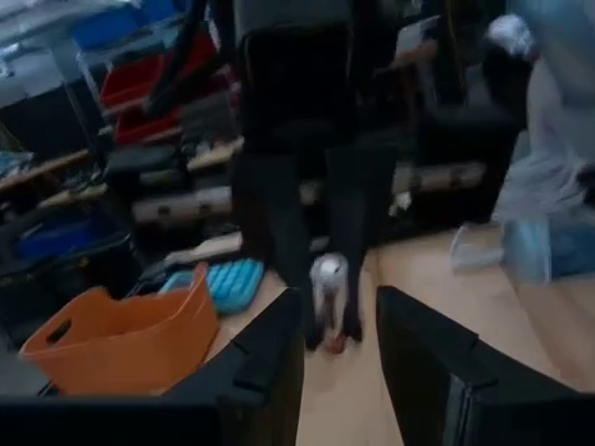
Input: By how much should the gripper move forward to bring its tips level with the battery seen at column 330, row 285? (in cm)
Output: Approximately 2.5 cm.
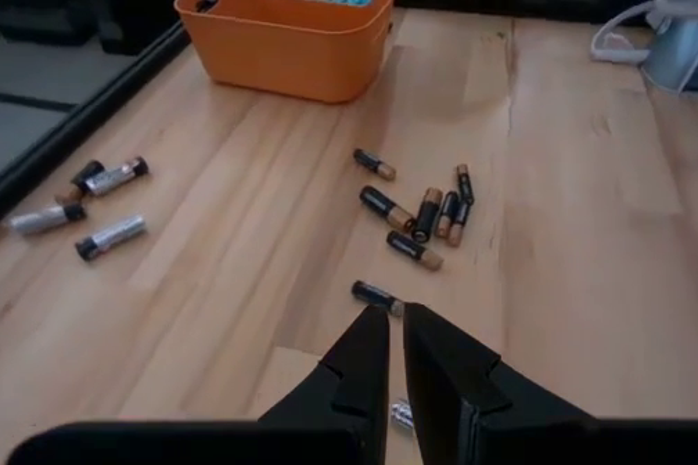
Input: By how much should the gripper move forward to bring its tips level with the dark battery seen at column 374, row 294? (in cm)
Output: Approximately 16.9 cm.
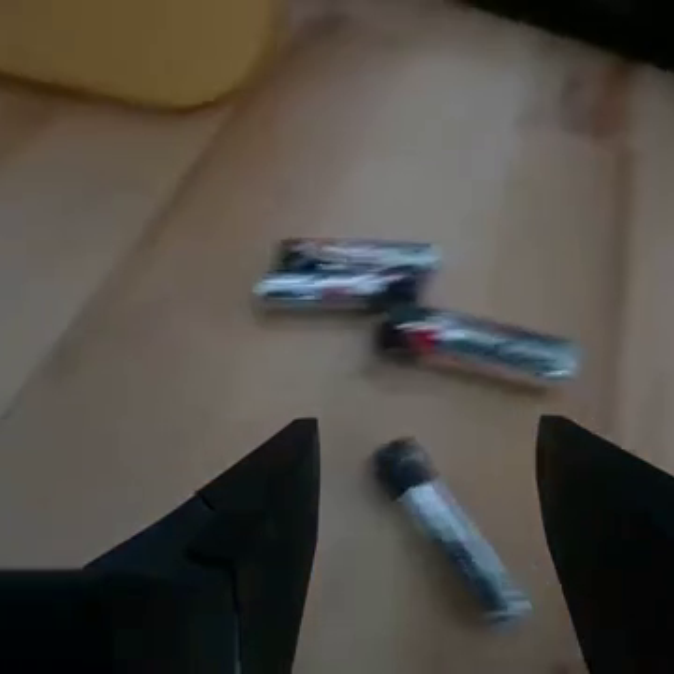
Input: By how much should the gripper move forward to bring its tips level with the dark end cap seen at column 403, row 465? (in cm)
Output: Approximately 2.4 cm.
